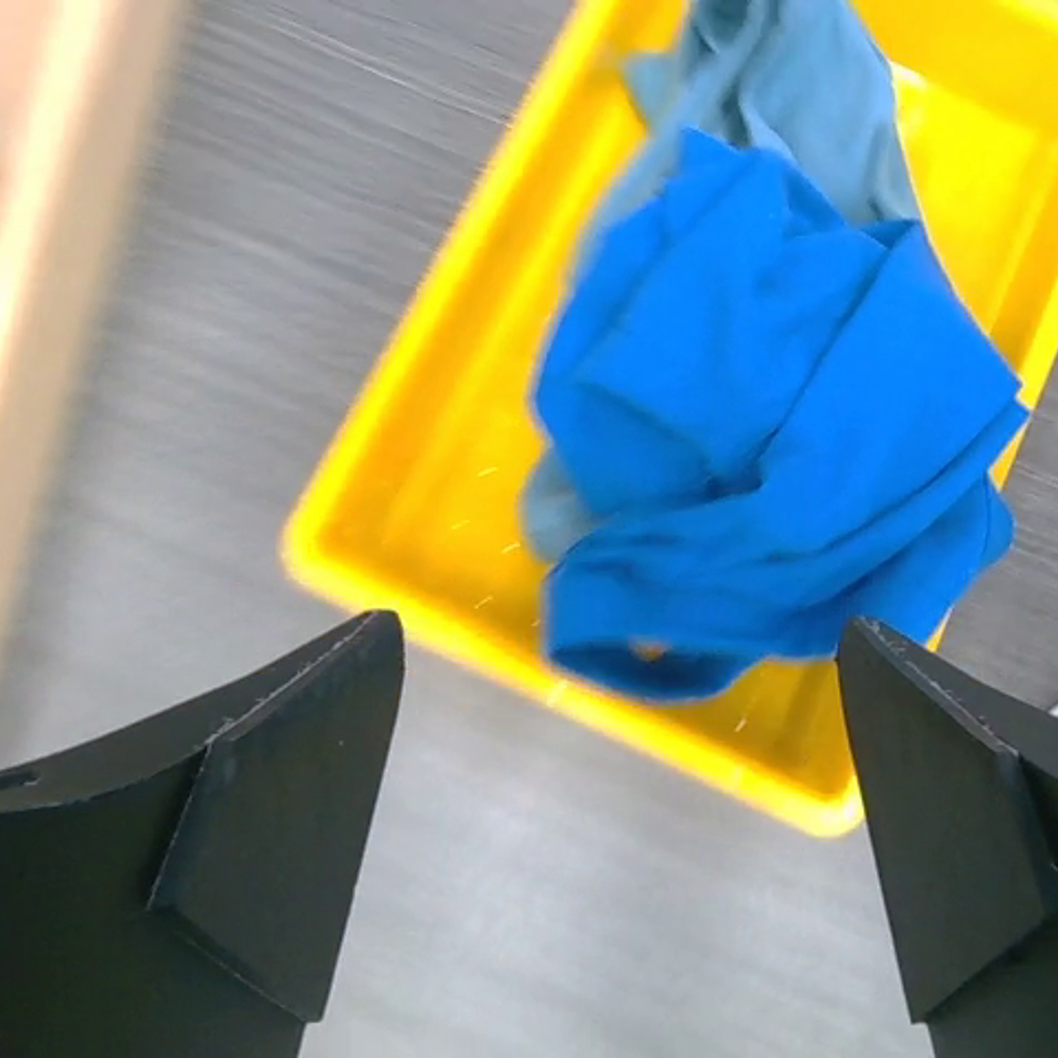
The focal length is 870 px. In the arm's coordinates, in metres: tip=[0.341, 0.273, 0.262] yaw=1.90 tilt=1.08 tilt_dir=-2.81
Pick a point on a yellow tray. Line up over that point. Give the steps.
Yellow tray: at (1028, 98)
Where the gripper would land: (620, 675)
Offset right in the image ≈ 0.196 m
Offset up in the image ≈ 0.281 m
Image right, in the arm's axes = (cos(yaw), sin(yaw)) = (cos(1.90), sin(1.90)) = (-0.323, 0.946)
Image up, in the arm's axes = (-sin(yaw), cos(yaw)) = (-0.946, -0.323)
Move = offset right * image right + offset up * image up = 0.196 * (-0.323, 0.946) + 0.281 * (-0.946, -0.323) = (-0.329, 0.095) m
Target = tip + move = (0.341, 0.273) + (-0.329, 0.095) = (0.012, 0.368) m
Length of the move = sqrt((-0.329)^2 + 0.095^2) = 0.342 m
Already lined up (within 0.02 m)? 0.342 >= 0.02, so no
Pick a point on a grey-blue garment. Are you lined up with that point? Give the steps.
Grey-blue garment: at (787, 78)
Where the gripper would land: (620, 675)
Offset right in the image ≈ 0.069 m
Offset up in the image ≈ 0.254 m
Image right, in the arm's axes = (cos(yaw), sin(yaw)) = (cos(1.90), sin(1.90)) = (-0.323, 0.946)
Image up, in the arm's axes = (-sin(yaw), cos(yaw)) = (-0.946, -0.323)
Move = offset right * image right + offset up * image up = 0.069 * (-0.323, 0.946) + 0.254 * (-0.946, -0.323) = (-0.263, -0.017) m
Target = tip + move = (0.341, 0.273) + (-0.263, -0.017) = (0.078, 0.256) m
Length of the move = sqrt((-0.263)^2 + (-0.017)^2) = 0.264 m
Lined up (within 0.02 m)? 0.264 >= 0.02, so no
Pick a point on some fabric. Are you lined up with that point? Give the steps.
Fabric: at (776, 406)
Where the gripper would land: (620, 675)
Offset right in the image ≈ 0.056 m
Offset up in the image ≈ 0.095 m
Image right, in the arm's axes = (cos(yaw), sin(yaw)) = (cos(1.90), sin(1.90)) = (-0.323, 0.946)
Image up, in the arm's axes = (-sin(yaw), cos(yaw)) = (-0.946, -0.323)
Move = offset right * image right + offset up * image up = 0.056 * (-0.323, 0.946) + 0.095 * (-0.946, -0.323) = (-0.108, 0.022) m
Target = tip + move = (0.341, 0.273) + (-0.108, 0.022) = (0.233, 0.295) m
Length of the move = sqrt((-0.108)^2 + 0.022^2) = 0.110 m
Lined up (within 0.02 m)? 0.110 >= 0.02, so no
